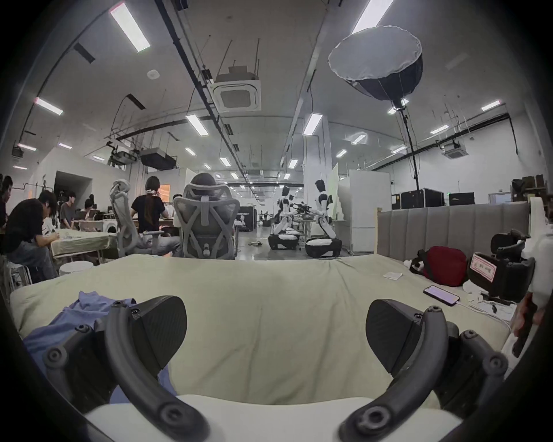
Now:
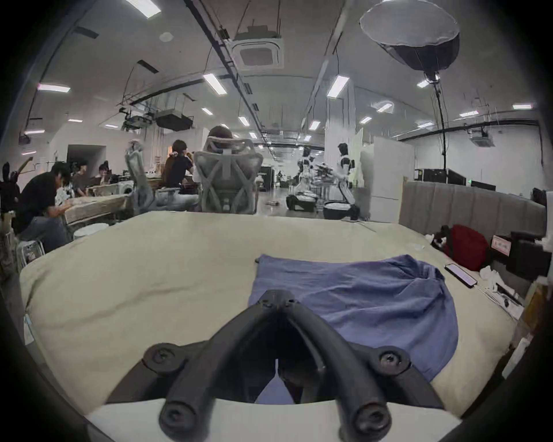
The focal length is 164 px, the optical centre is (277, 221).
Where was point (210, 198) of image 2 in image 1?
[191, 242]
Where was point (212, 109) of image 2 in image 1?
[195, 149]
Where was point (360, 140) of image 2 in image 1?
[336, 175]
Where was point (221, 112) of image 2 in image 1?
[203, 153]
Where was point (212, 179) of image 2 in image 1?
[192, 225]
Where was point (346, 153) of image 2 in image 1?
[323, 189]
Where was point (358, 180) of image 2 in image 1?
[338, 214]
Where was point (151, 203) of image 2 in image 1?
[136, 245]
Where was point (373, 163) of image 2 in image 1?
[350, 195]
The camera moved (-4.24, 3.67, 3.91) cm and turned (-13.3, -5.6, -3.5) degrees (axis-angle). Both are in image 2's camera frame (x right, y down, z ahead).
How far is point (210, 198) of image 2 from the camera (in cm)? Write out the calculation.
Match in image 1: (191, 242)
Lens distortion: too large to triangulate
Depth ≈ 123.7 cm
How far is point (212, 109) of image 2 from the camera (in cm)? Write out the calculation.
Match in image 1: (195, 149)
Lens distortion: too large to triangulate
Depth ≈ 579.8 cm
